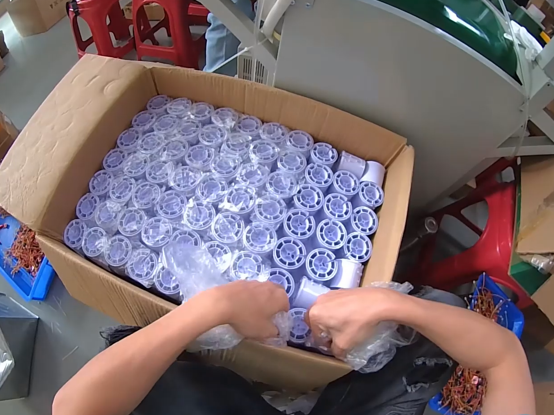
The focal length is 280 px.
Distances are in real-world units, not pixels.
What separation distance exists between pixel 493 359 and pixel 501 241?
1.191 ft

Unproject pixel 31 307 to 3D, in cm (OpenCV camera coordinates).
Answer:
(-86.1, 31.9, 62.3)

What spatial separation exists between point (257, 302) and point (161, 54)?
112.8 cm

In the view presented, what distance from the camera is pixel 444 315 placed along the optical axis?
274 millimetres

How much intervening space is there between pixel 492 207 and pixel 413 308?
501mm

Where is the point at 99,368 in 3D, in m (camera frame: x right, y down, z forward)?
(-0.177, 0.154, 0.195)

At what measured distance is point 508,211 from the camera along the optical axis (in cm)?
49.5

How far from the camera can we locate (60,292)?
2.288ft

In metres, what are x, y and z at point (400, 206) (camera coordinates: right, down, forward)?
(0.210, -0.005, 0.440)

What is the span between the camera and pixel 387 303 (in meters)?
0.287

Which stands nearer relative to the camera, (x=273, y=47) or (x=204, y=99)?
(x=273, y=47)

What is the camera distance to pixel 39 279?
0.613m

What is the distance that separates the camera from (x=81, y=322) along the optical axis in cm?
66.2

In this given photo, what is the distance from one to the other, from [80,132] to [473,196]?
3.596ft

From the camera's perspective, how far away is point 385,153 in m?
0.536

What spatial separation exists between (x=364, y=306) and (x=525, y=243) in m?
0.376

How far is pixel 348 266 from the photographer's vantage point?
0.467 metres

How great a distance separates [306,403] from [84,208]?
60.0 cm

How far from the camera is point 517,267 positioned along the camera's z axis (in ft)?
1.299

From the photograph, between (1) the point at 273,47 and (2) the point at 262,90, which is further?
(2) the point at 262,90
